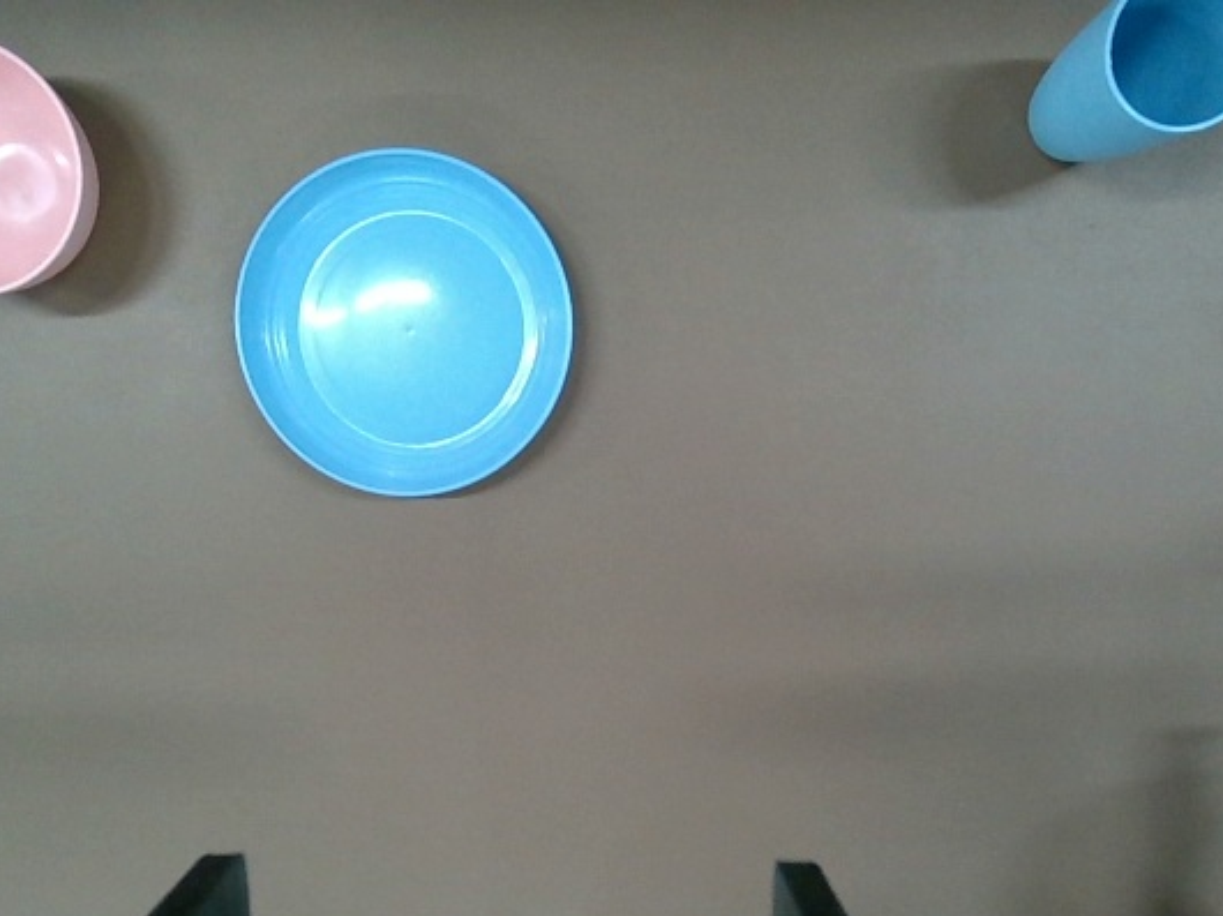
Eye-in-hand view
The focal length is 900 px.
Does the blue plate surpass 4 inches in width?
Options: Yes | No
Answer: Yes
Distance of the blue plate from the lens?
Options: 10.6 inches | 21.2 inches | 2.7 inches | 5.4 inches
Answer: 21.2 inches
